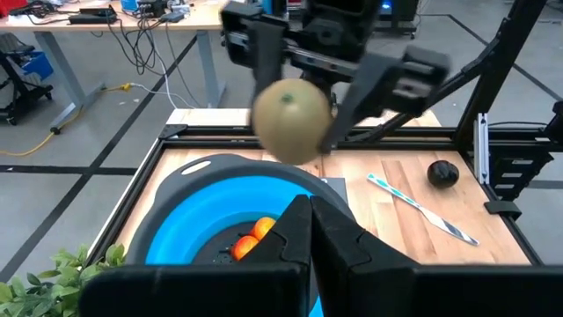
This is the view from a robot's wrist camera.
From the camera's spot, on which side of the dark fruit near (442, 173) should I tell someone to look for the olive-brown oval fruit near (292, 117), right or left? left
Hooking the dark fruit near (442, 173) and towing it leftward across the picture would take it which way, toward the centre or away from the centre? toward the centre
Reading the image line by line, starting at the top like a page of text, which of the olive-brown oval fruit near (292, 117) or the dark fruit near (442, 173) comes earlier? the olive-brown oval fruit
